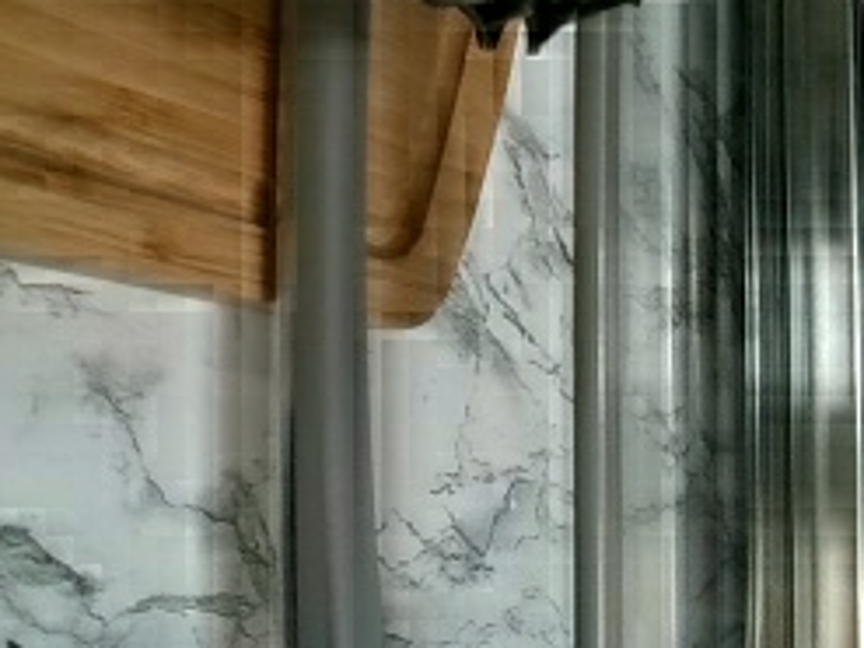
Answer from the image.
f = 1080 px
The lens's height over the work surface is 0.189 m.
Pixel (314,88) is 0.032 m above the work surface.
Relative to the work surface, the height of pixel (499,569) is 0.000 m.
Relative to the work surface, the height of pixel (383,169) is 0.019 m.
